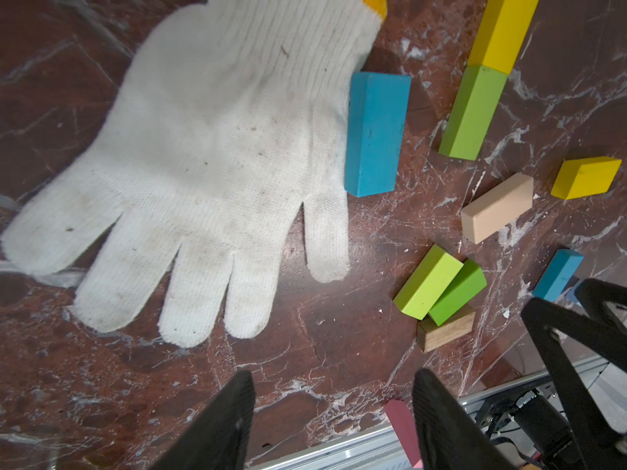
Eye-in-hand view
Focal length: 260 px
Q1. If I'm looking through this camera, how far away is the white knitted glove at (x=203, y=162)?
A1. 0.129m

Q2. How much distance separates the camera from the blue brick at (x=374, y=134)?
A2. 0.140m

Q3. Seen from the camera, which is farther off, the surface at (x=421, y=49) or the surface at (x=498, y=247)?
A3. The surface at (x=498, y=247)

Q4. Which is nearer in depth, the surface at (x=491, y=102) or the surface at (x=353, y=39)?
A4. The surface at (x=353, y=39)

Q5. How far is it from the blue brick at (x=374, y=134) over to the white knitted glove at (x=203, y=162)?
A5. 0.087m

Q6. Depth to the surface at (x=215, y=350), please.
A6. 0.196m

Q7. How far is the surface at (x=87, y=136) from me, looking through this camera?
A7. 0.122m

